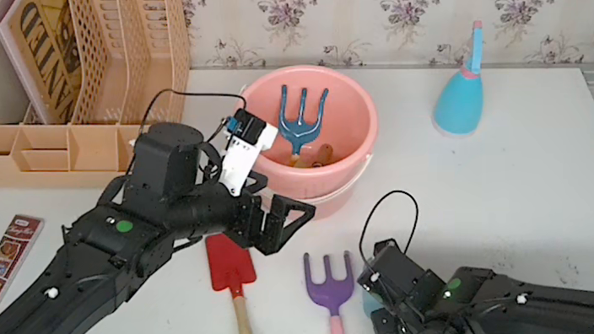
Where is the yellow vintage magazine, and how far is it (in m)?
(43, 34), 0.970 m
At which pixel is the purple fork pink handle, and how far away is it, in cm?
(331, 293), 91.4 cm
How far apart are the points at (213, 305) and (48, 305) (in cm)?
44.4
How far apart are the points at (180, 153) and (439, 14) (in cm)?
73.8
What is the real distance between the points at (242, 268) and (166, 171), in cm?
39.5
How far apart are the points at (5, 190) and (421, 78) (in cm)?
80.8
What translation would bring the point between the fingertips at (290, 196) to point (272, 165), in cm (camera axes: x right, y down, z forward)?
-2.6, -3.3, 8.7
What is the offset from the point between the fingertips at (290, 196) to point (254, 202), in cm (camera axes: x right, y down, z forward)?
-3.9, -0.4, -10.3
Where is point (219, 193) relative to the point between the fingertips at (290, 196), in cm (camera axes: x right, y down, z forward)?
-7.8, -1.3, -9.2
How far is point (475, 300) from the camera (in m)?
0.62
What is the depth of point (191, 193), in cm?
64.4
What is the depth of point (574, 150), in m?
1.11
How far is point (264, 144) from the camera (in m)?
0.70
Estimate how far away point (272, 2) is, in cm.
116.8
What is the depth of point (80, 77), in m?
1.08
